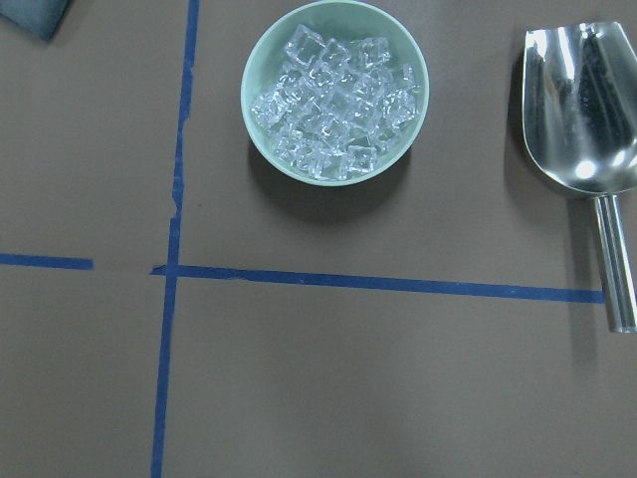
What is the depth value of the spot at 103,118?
Estimated at 16.0 inches.

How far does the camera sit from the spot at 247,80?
I'd estimate 13.3 inches.

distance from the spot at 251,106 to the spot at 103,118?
Approximately 6.0 inches.

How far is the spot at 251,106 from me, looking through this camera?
Close to 13.6 inches.

